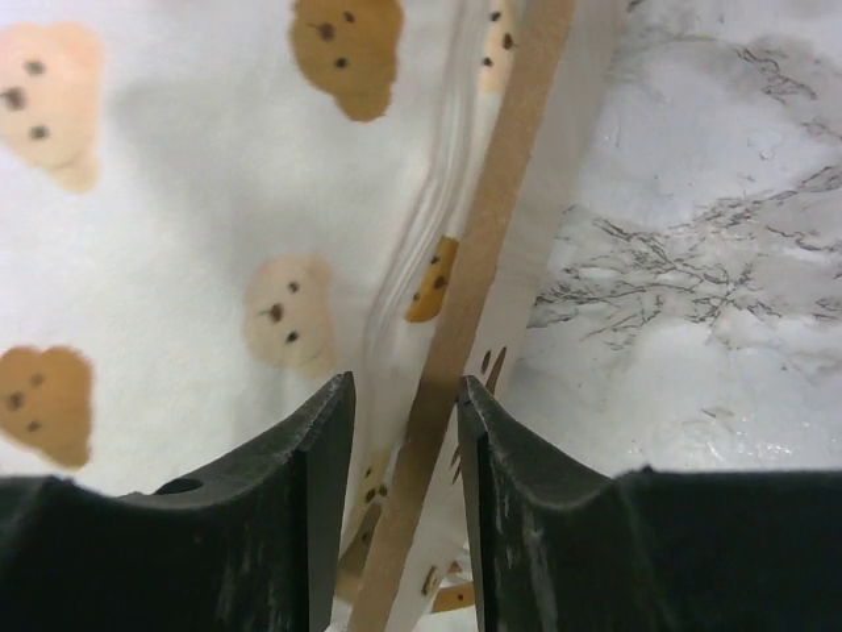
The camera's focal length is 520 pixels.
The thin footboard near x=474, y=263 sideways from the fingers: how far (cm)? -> Right by 2.0 cm
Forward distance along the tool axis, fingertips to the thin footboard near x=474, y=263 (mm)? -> 27 mm
